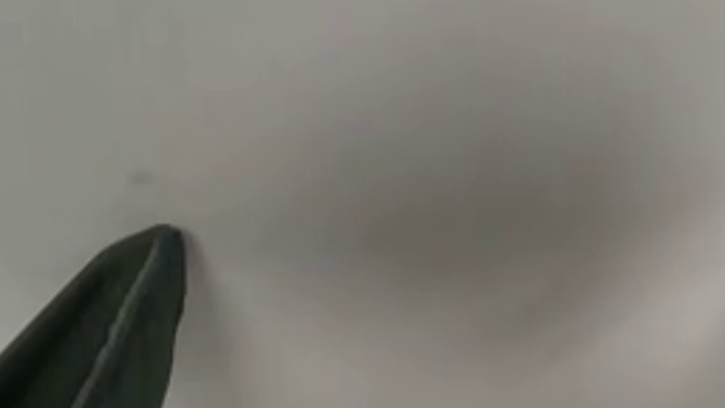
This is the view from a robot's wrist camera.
The distance between the camera and point [363, 327] comes out to 6.1 in.
From where the picture was taken, the plain white cabinet door @ [505, 111] is about 4.9 in away.
In camera coordinates, point [698, 174] has a depth of 5.7 in.
A string stretched from the plain white cabinet door @ [505, 111] to point [516, 267] would measure 1.4 in.
In camera coordinates, point [177, 211] has a depth of 5.0 in.
The distance from the camera to point [236, 327] is 5.8 in.
